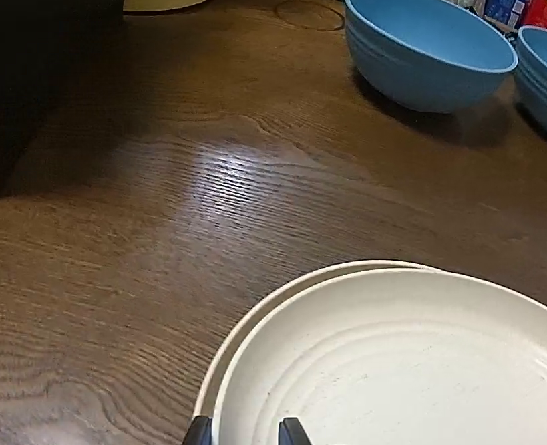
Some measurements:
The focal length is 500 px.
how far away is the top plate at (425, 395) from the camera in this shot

I'd say 18.2cm.

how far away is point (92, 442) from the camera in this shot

I'd say 19.1cm.

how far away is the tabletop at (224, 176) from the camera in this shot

I'd say 31.2cm.

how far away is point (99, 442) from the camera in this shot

I'd say 19.2cm.

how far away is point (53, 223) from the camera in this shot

I'd say 27.0cm.

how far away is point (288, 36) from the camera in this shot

I'd say 45.5cm.

